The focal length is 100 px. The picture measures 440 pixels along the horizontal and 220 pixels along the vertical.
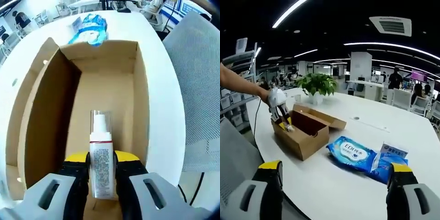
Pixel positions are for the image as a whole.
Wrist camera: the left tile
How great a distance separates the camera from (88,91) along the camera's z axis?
0.676 feet

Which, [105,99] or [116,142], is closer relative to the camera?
[116,142]

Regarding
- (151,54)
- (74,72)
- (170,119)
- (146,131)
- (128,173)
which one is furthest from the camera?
(151,54)

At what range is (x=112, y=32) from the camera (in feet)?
0.952

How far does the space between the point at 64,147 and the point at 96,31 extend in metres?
0.356

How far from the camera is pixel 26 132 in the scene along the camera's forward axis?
93mm

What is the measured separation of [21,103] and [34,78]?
0.286 feet

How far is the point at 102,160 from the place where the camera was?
0.322 feet

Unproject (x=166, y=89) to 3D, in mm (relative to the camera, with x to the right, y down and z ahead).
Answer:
(139, -50, 204)

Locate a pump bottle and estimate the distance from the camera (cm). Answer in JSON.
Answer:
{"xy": [101, 160], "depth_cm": 9.8}

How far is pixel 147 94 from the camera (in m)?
0.103

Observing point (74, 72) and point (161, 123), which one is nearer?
point (161, 123)

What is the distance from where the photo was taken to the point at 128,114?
189mm

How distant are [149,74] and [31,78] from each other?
13.09 inches

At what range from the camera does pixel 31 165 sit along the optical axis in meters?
0.091

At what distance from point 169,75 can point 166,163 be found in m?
0.216

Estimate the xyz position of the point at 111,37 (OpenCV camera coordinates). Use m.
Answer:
(0.010, -0.260, 0.276)

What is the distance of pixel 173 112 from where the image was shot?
0.612ft
